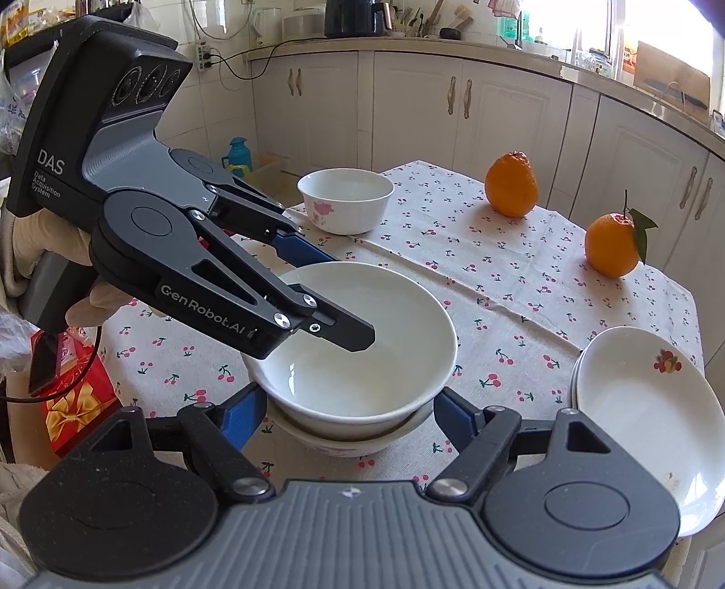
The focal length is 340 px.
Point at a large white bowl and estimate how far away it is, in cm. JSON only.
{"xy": [328, 446], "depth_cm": 13.6}
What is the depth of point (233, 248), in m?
0.129
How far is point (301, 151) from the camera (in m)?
1.593
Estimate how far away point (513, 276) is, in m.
0.334
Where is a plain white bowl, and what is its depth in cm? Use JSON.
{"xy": [345, 191], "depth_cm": 40.8}
